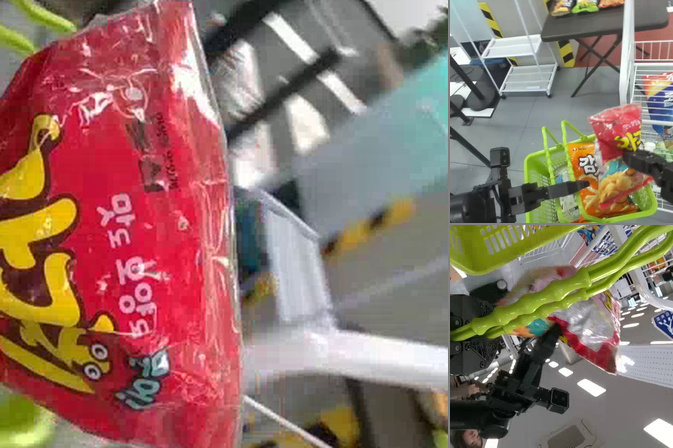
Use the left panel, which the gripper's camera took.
The spot at x=421, y=444 lies at roughly 116.4 cm from the camera.
The camera is separated from the spot at x=418, y=86 by 217.1 cm.
From the camera's viewpoint, the closer of the spot at x=391, y=107 and the spot at x=174, y=287 is the spot at x=174, y=287.
Between the spot at x=402, y=435 and the spot at x=309, y=249, the one that lies farther from the camera is the spot at x=309, y=249.
Along the camera's viewing axis, the spot at x=28, y=446 is 33.8 cm out.
The distance of the spot at x=421, y=444 from the spot at x=391, y=107 is about 134.9 cm.
